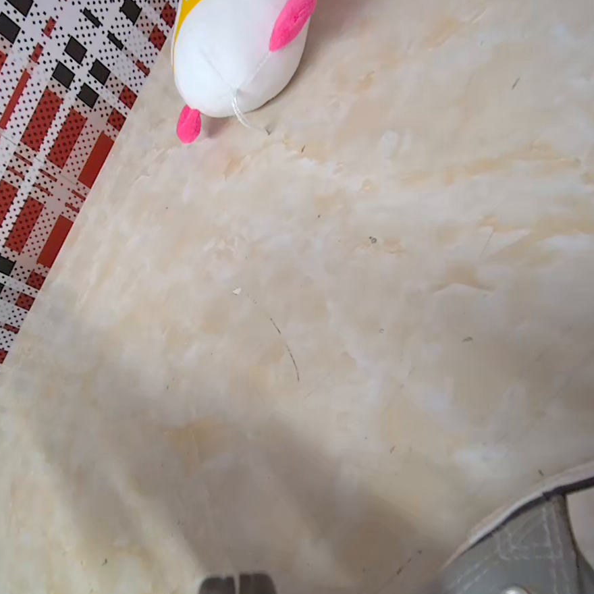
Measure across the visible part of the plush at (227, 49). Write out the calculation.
Physical size ≈ 9.2 cm
Edges: (172, 49), (302, 49)
Size in the image = 302 - 172 = 130 px
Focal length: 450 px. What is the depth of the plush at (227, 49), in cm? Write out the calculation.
Depth = focal length * physical size / size in the image = 450 * 9.2 / 130 = 31.8 cm
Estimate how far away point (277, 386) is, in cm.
26.7
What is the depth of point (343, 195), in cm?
27.7
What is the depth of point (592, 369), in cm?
17.0
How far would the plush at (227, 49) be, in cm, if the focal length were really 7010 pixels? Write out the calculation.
Depth = focal length * physical size / size in the image = 7010 * 9.2 / 130 = 496.1 cm
